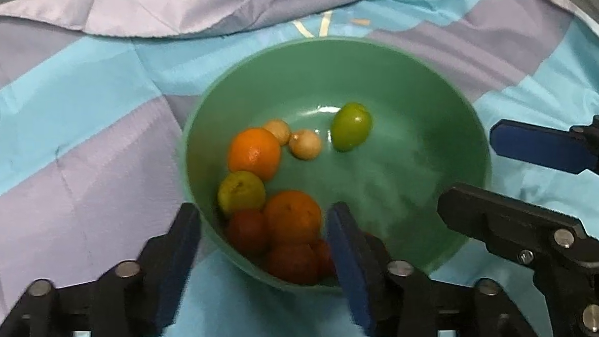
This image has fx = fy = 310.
(1) If a tool must reach the yellow-green fruit at (x=241, y=192) from the side facing the green fruit at (x=350, y=125), is that left or right, from the camera's view?
(a) right
(b) left
Solution: (a)
(2) If you number the objects in this photo along a horizontal line so that the green fruit at (x=350, y=125) gets a larger number than the yellow-green fruit at (x=241, y=192), do you start counting from the right or left?
(a) left
(b) right
Solution: (a)
